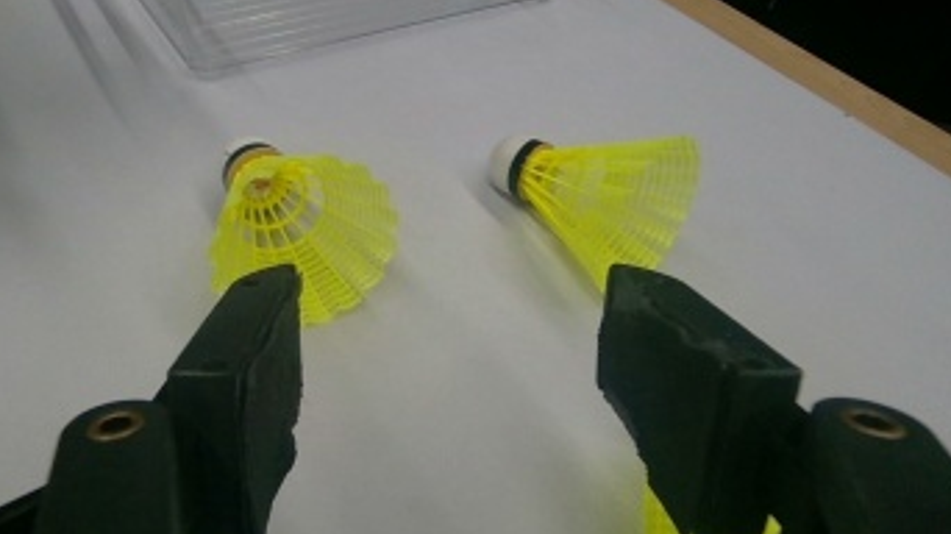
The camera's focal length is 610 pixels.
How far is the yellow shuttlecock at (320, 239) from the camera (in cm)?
21.3
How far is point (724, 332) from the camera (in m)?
0.077
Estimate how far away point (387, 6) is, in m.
0.346
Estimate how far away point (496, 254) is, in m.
0.250
